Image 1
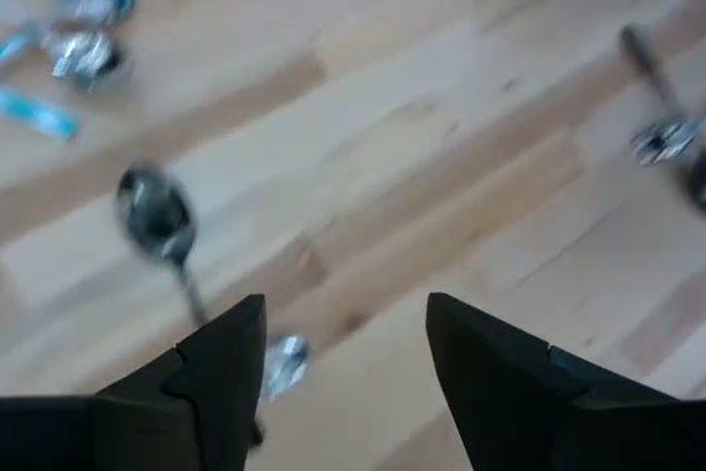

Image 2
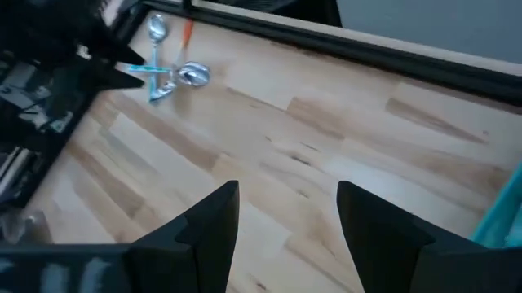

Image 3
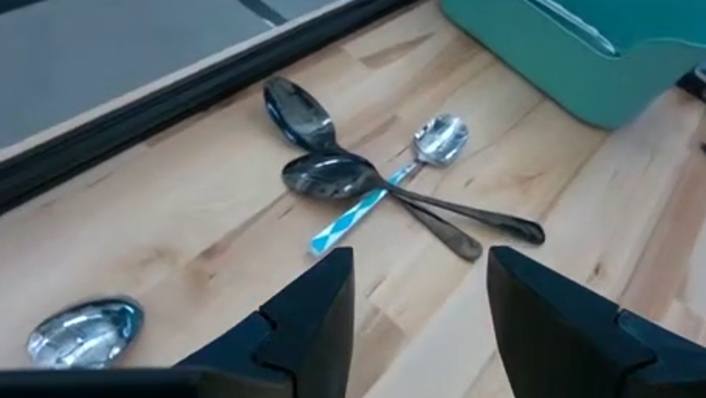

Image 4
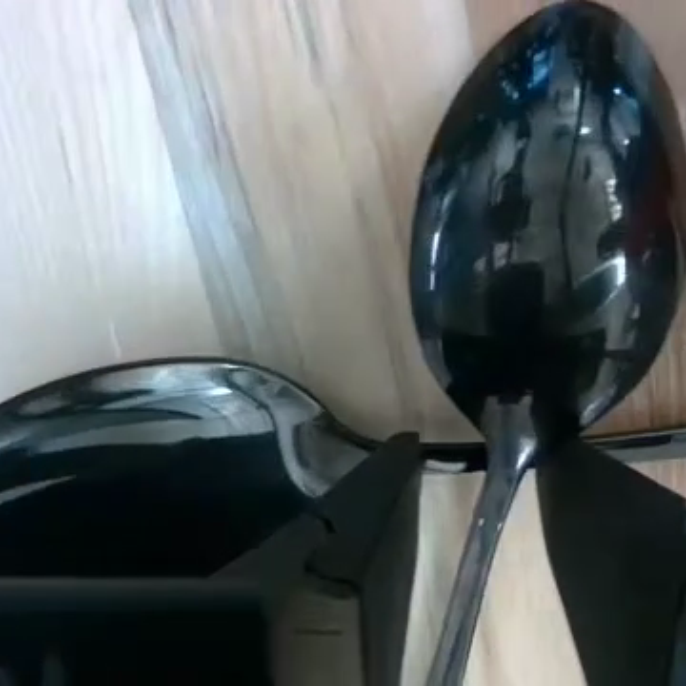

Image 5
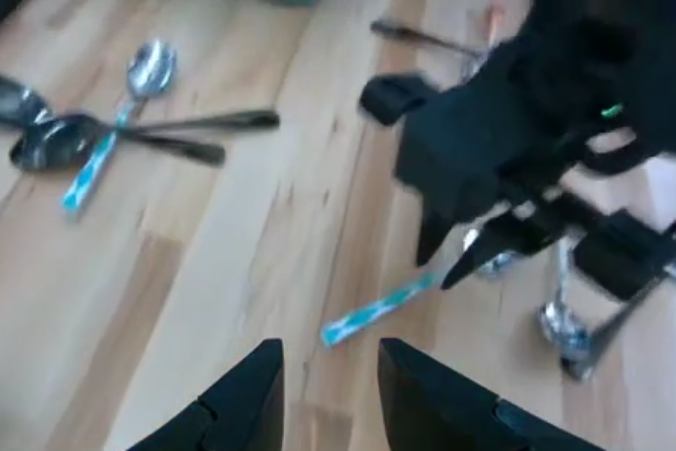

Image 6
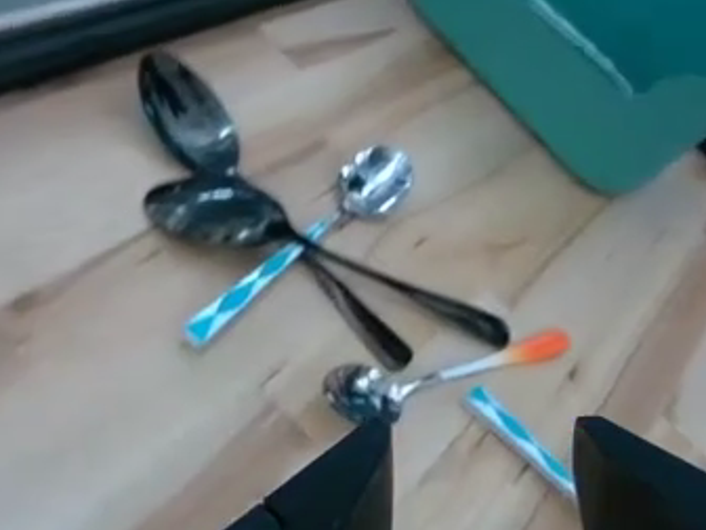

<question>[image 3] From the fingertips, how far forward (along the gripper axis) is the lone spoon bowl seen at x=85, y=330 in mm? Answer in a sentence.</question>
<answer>Counting only the direction the gripper points, the lone spoon bowl seen at x=85, y=330 is ahead of the jaw tips by 124 millimetres.</answer>
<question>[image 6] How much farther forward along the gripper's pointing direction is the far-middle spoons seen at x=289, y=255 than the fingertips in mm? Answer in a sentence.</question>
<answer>Moving straight along its axis, the tool tip reaches the level of the far-middle spoons seen at x=289, y=255 after 237 millimetres.</answer>
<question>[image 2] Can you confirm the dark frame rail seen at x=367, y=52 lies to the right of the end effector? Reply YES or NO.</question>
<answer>YES.</answer>
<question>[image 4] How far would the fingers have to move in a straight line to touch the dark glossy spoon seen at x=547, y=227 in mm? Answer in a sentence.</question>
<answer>The separation between the fingertips and the dark glossy spoon seen at x=547, y=227 measures 44 millimetres.</answer>
